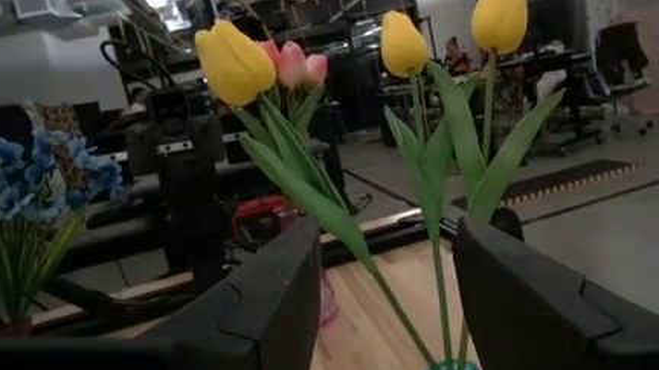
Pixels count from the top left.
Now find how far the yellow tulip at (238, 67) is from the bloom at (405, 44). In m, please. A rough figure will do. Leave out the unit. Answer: 0.13
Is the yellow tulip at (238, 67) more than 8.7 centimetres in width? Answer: nope
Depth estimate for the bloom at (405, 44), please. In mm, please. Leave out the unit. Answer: 340
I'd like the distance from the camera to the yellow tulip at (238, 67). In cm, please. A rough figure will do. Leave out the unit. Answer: 25
